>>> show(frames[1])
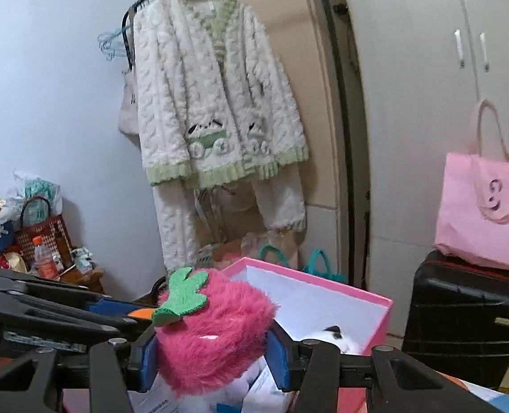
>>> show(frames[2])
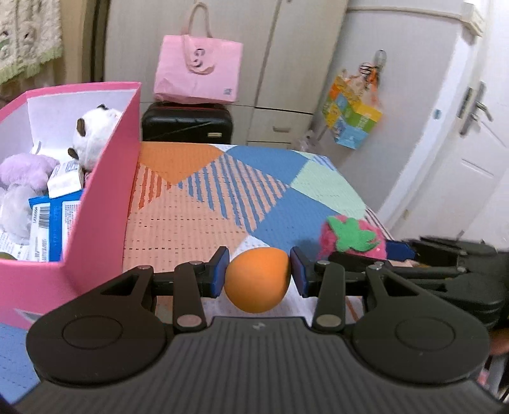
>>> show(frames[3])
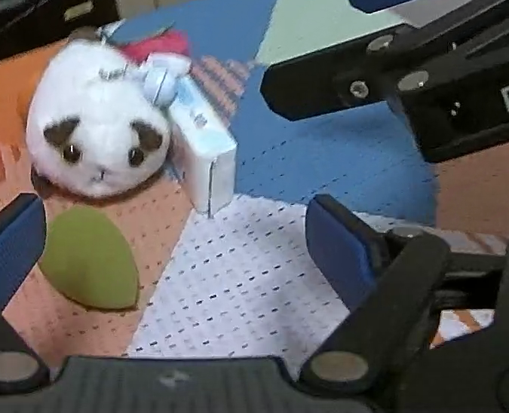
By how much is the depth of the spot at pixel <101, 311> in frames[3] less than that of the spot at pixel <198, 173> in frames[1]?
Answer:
70.2 cm
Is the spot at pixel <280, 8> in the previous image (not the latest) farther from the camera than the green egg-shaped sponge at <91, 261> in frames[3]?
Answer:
Yes
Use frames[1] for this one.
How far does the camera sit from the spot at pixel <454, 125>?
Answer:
77.7 cm
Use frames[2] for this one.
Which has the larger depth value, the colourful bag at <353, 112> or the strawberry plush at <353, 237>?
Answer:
The colourful bag
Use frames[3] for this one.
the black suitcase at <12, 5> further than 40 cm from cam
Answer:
Yes
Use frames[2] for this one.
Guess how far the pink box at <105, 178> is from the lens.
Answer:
13.6 cm
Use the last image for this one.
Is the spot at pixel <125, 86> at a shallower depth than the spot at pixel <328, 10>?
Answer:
Yes
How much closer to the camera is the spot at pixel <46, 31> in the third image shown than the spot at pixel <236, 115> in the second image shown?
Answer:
24.2 cm
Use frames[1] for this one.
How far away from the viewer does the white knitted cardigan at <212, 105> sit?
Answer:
93.1 cm
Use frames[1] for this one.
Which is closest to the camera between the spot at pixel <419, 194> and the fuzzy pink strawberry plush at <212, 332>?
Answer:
The fuzzy pink strawberry plush at <212, 332>
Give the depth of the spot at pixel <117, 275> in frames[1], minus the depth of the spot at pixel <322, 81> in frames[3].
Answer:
130.0 cm
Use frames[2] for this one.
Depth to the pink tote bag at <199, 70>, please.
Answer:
77.0 cm
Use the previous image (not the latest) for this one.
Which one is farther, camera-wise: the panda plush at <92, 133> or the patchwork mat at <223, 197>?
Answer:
The patchwork mat
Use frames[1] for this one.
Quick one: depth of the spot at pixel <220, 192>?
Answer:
147.2 cm
